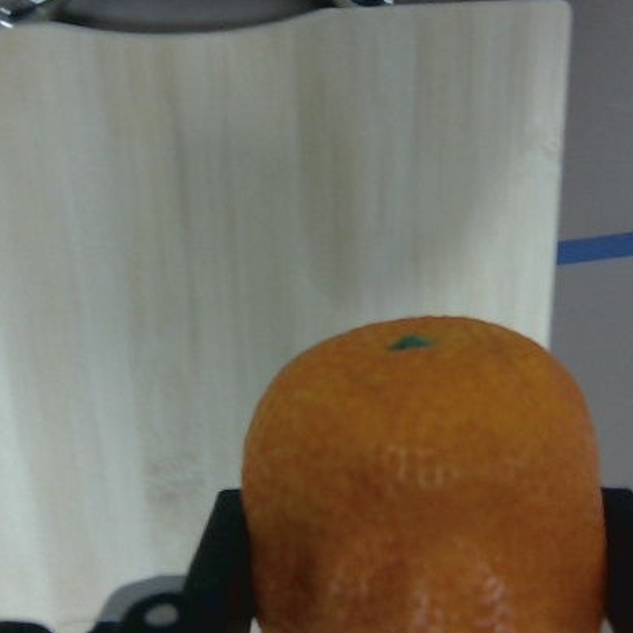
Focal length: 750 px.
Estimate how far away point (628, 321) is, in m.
0.312
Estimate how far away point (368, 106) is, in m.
0.250
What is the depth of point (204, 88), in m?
0.235
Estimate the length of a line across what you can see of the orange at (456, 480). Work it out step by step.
Real size ≈ 6.8 cm
Endpoints: (243, 480), (598, 480)
Size in the image = 598 - 243 = 355 px
